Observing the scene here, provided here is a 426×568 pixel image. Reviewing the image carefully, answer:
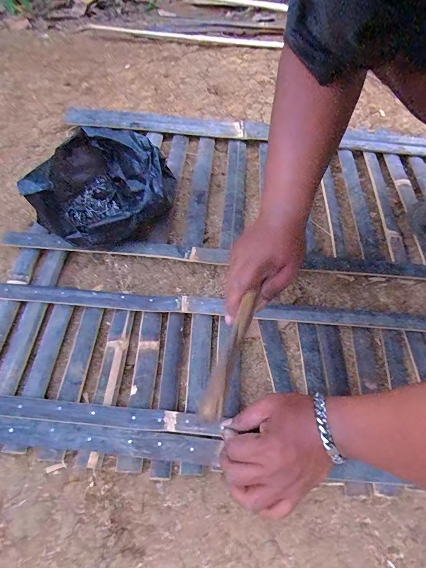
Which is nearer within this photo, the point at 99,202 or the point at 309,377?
the point at 309,377

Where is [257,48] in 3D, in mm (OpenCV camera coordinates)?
(124, -653, 873)

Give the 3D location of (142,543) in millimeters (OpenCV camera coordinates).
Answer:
(-73, 270, 328)

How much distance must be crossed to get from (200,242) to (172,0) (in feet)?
3.502

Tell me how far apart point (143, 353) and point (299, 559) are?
281 millimetres

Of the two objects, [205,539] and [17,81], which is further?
[17,81]

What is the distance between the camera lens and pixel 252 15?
3.461 ft

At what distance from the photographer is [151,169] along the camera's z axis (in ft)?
1.599

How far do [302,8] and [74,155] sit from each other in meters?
0.349

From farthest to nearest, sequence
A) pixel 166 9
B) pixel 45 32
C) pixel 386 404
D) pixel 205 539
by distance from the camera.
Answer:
pixel 166 9, pixel 45 32, pixel 205 539, pixel 386 404

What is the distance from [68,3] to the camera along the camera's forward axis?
1.116 meters

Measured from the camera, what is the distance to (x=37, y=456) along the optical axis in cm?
36.1

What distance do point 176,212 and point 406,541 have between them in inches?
21.18

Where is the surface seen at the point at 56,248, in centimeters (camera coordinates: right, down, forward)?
(-24.7, -5.6, 49.9)

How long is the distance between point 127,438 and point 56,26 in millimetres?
1194

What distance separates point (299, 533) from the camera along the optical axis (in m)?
0.338

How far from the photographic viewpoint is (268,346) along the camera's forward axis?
1.442 ft

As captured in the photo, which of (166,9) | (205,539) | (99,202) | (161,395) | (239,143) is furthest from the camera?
(166,9)

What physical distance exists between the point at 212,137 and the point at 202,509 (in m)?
0.633

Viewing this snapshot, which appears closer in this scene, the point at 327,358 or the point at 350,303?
the point at 327,358

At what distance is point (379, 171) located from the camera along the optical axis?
628 mm

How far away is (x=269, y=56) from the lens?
85.0 centimetres

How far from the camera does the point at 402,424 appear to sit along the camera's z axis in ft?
0.778
